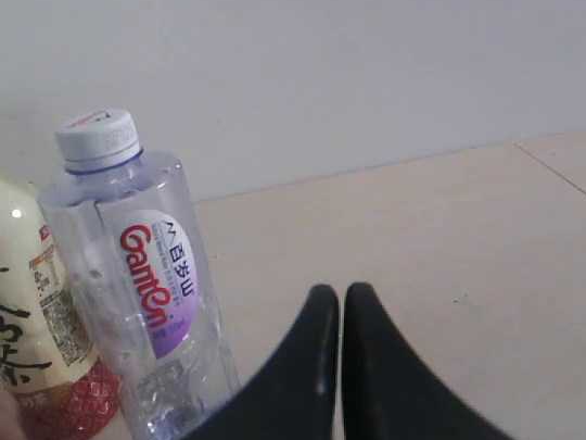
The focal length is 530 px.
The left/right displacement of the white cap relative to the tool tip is 10.2 centimeters to the left.
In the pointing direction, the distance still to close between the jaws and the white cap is 11.6 centimeters.
